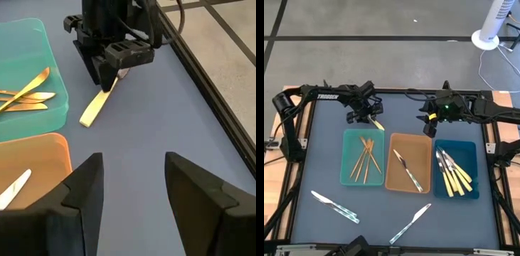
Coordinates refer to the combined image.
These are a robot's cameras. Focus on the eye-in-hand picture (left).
Q1. Find the distance between the handle located at (95,107) and the camera. Tell me briefly.
A1. Approximately 0.374m.

Q2. Is the spot at (89,94) more than 0.7m from where the picture was taken?
A2. No.

Q3. how far away is the spot at (187,143) from the camera in this shot
Tell me briefly.
A3. About 0.384m.

Q4. For this image, determine the depth of the spot at (205,220). Tell me briefly.
A4. It's roughly 0.071m from the lens.

Q5. Order the spot at (189,164) and the spot at (174,241) by distance to the camera: which is closest? Tell me briefly.
A5. Going with the spot at (189,164).

Q6. Depth to the spot at (36,40), please. Tell me briefly.
A6. It's 0.402m away.

